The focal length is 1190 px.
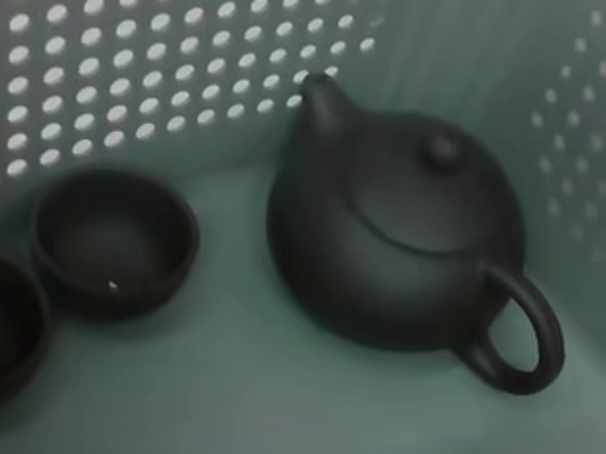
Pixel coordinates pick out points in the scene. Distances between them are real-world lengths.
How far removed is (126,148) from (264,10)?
0.058 meters

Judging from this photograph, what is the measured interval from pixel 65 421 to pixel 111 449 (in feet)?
0.047

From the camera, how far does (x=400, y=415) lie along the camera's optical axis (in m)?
0.349

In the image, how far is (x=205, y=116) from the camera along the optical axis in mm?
355

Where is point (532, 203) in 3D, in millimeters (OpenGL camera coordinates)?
(75, 8, -387)

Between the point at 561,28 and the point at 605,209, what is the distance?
0.182 feet

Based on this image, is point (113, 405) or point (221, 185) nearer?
point (113, 405)

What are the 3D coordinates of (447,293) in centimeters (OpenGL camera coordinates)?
(4.2, -1.9, -34.3)

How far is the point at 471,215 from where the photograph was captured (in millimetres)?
346

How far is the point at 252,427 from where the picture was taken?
1.098 feet

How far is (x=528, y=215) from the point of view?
1.265ft

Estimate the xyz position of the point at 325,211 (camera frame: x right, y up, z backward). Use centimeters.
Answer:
(0.7, 0.5, -34.5)

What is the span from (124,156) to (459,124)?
0.115 meters

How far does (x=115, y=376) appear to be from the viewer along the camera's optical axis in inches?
13.18

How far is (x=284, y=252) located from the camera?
35.9 cm

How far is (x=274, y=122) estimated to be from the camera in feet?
1.227

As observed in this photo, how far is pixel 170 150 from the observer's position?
35.8 centimetres

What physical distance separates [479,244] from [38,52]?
0.133m

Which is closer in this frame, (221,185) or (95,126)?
(95,126)
